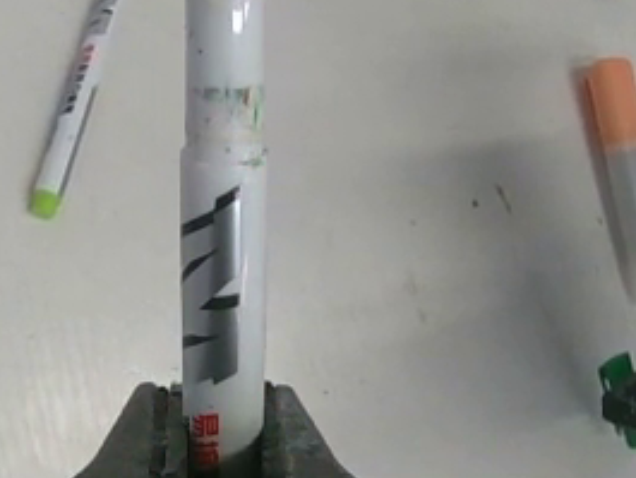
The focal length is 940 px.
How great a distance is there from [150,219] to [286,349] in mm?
75

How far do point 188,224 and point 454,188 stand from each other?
33.2cm

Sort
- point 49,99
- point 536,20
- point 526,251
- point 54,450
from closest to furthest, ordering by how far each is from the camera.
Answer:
point 54,450 < point 49,99 < point 526,251 < point 536,20

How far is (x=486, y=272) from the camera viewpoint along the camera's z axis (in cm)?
42.8

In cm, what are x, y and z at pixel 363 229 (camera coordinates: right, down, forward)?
(1.9, -0.4, 40.4)

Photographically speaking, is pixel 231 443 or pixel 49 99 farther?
pixel 49 99

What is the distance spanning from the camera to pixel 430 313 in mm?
410

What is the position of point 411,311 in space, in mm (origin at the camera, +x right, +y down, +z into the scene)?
(39, 31, 406)

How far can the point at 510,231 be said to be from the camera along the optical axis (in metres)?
0.440

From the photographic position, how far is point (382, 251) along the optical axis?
1.332 feet

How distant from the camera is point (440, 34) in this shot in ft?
1.459

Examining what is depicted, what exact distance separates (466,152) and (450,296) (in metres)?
0.068

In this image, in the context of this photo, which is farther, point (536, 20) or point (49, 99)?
point (536, 20)

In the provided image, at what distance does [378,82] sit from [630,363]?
0.168 m

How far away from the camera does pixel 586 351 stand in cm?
44.5

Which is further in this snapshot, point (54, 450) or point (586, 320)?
point (586, 320)

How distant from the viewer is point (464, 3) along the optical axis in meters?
0.455

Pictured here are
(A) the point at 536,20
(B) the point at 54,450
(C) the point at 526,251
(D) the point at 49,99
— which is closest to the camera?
(B) the point at 54,450

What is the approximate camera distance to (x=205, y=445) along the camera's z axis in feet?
0.380

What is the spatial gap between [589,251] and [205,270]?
1.241 feet

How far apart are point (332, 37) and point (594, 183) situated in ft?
0.491

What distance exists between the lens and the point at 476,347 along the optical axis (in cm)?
41.8

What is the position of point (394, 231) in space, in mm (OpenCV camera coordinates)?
(32, -3, 411)
